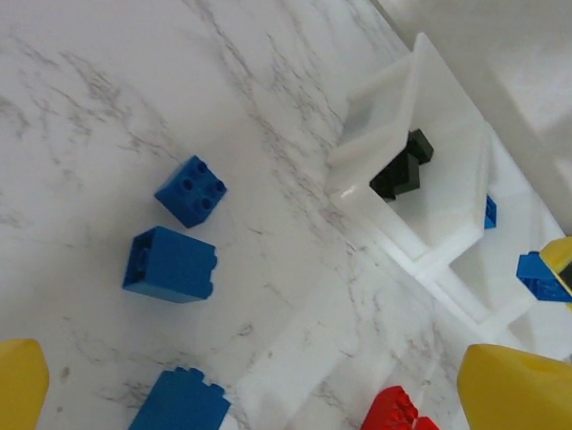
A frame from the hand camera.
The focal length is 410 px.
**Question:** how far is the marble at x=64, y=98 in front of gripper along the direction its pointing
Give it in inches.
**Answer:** approximately 6.7 in

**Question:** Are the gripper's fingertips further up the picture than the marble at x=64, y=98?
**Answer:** no

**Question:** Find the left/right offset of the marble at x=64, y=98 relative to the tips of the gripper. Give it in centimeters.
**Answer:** left: 10.8 cm

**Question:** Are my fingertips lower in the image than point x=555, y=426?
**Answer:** no

